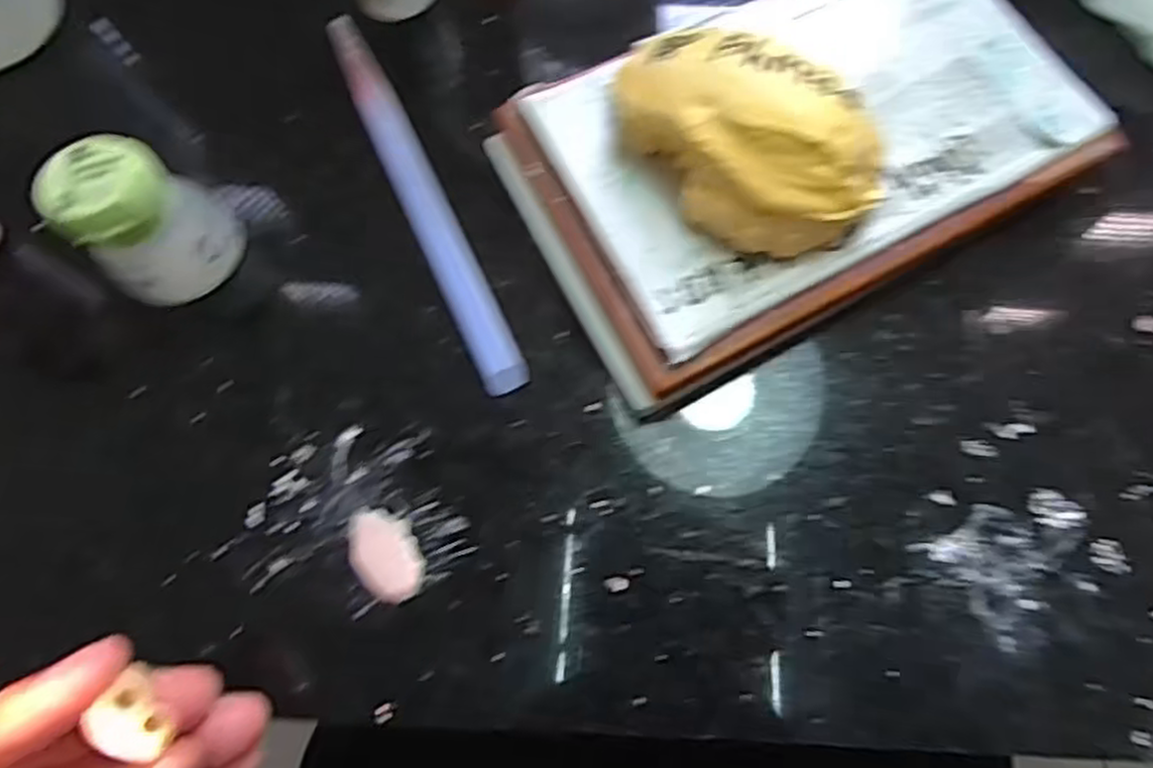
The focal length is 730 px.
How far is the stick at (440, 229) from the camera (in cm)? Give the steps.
Endpoints: (338, 15), (513, 391)
True size ≈ 12.4 cm
Size in pixels = √((513 − 338)² + (391 − 15)²) = 415 px
Distance from the camera = focal length × true size ÷ size in pixels = 730 × 12.4 ÷ 415 = 21.8 cm
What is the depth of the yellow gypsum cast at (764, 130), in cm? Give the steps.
Endpoints: (620, 143), (884, 143)
True size ≈ 6.5 cm
Size in pixels = 884 − 620 = 264 px
Distance from the camera = focal length × true size ÷ size in pixels = 730 × 6.5 ÷ 264 = 18.0 cm
